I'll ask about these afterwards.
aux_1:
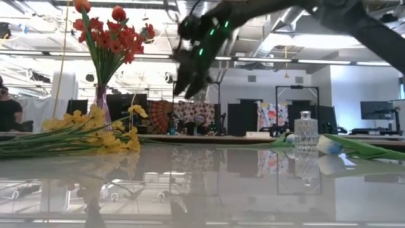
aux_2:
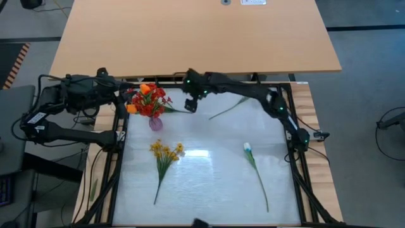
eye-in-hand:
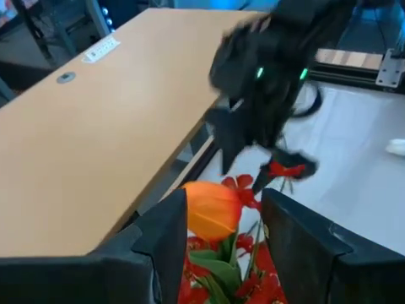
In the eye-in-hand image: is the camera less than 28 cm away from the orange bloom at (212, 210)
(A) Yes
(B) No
A
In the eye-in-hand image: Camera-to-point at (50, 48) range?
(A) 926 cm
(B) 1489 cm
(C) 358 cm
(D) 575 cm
C
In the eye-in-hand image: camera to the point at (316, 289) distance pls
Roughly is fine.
7 cm
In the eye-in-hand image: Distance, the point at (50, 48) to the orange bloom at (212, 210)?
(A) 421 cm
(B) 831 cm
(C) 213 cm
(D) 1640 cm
A
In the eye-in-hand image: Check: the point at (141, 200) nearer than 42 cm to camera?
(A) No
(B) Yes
A
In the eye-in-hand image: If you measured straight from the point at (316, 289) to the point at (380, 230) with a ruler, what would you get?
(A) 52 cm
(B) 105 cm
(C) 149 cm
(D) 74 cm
A
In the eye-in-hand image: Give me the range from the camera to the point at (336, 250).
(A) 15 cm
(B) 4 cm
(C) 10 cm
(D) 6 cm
D
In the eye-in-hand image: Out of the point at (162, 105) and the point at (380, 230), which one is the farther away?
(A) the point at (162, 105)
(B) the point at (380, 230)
A
